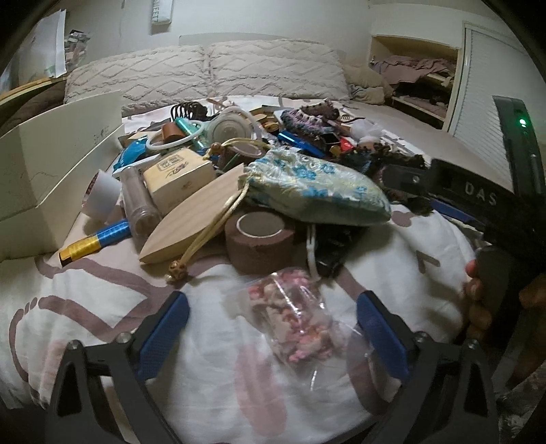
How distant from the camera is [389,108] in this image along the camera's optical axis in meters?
1.017

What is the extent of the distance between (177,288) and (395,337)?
11.6cm

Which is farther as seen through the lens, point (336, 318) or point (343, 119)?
point (343, 119)

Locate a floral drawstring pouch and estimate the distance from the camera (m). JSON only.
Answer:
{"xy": [317, 188], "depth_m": 0.119}

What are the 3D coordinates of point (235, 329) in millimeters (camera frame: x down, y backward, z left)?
(49, -99, 18)

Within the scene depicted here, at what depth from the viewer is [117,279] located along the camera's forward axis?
108 millimetres

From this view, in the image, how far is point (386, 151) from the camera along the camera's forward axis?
0.568 feet

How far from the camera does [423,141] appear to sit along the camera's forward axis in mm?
474

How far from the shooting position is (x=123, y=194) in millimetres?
151

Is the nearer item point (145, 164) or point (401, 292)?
point (401, 292)

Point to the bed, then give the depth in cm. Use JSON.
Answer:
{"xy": [102, 307], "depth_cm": 8.9}

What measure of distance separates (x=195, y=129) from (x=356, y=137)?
0.229 metres

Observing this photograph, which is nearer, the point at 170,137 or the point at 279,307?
the point at 279,307

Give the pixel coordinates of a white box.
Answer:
(57, 170)

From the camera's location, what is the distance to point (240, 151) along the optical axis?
16.8cm

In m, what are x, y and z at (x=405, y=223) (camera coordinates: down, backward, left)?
(-0.010, -0.161, -0.122)

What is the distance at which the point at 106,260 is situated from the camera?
118 mm

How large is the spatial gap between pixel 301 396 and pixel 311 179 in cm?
12.0

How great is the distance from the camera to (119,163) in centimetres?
21.8

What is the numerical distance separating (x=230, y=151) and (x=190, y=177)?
0.043 meters

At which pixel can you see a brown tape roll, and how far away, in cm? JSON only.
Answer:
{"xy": [259, 239], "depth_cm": 11.6}

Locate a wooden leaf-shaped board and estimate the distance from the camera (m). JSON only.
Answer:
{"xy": [194, 218], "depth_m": 0.126}
